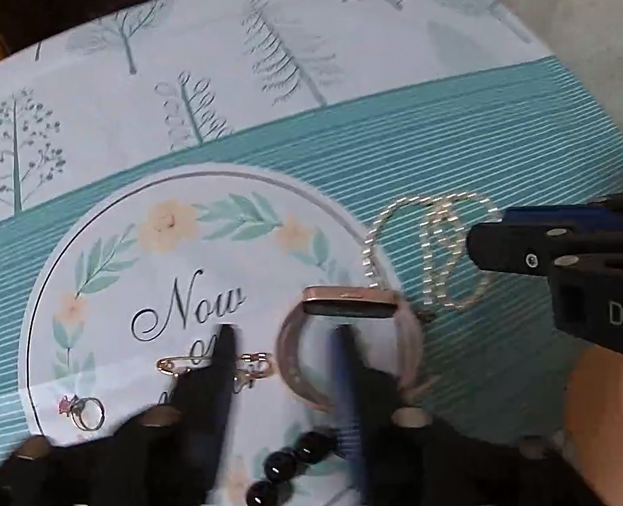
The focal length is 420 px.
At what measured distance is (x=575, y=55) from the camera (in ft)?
1.116

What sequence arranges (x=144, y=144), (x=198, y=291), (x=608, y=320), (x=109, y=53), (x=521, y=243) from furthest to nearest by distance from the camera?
1. (x=109, y=53)
2. (x=144, y=144)
3. (x=198, y=291)
4. (x=521, y=243)
5. (x=608, y=320)

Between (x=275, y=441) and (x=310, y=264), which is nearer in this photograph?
(x=275, y=441)

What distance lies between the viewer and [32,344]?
0.602 ft

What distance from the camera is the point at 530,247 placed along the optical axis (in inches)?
4.91

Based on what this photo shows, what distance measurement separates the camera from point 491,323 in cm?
20.0

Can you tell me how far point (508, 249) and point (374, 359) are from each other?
0.084m

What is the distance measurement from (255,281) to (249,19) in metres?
0.220

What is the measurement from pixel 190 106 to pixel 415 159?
5.80 inches

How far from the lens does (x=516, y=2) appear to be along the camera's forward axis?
1.450 feet

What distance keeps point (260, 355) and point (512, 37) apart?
33.1 cm

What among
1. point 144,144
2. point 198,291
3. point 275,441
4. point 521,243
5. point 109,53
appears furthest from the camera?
point 109,53

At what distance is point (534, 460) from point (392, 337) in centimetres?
12.8

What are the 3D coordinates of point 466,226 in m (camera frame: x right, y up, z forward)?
(0.087, 0.014, 0.222)

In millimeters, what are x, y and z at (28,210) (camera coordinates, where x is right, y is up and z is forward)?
(-176, 25, 217)

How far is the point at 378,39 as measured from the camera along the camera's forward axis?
287 millimetres

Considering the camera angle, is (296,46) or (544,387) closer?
(544,387)

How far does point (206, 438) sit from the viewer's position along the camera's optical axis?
0.259 ft

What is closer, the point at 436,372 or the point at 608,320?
the point at 608,320

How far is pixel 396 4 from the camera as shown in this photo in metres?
0.310

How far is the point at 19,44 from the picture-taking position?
0.770 m

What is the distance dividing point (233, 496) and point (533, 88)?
33.4 centimetres

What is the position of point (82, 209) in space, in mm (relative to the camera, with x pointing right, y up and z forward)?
(-135, 25, 219)
